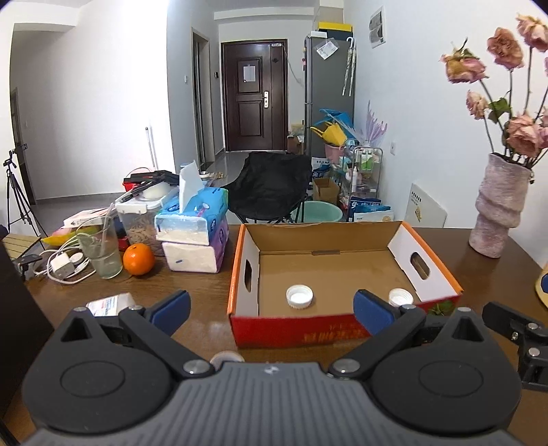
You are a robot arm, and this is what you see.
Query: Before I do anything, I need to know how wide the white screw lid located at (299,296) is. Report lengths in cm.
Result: 4.1 centimeters
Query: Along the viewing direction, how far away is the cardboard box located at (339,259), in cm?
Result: 48.9 centimeters
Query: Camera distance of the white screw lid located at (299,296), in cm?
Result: 38.8 centimeters
